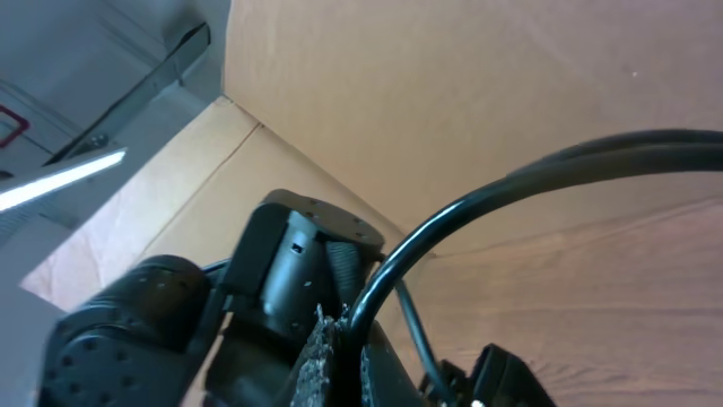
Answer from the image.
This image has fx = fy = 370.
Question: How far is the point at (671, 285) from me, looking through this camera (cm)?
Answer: 46.7cm.

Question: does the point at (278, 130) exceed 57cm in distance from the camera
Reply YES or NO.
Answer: YES.

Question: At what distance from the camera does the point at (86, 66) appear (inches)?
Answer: 126.0in.

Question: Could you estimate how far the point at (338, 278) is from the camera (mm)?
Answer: 174mm.

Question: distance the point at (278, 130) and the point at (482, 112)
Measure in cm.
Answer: 57.0cm.

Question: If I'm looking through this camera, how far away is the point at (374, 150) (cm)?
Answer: 80.9cm.

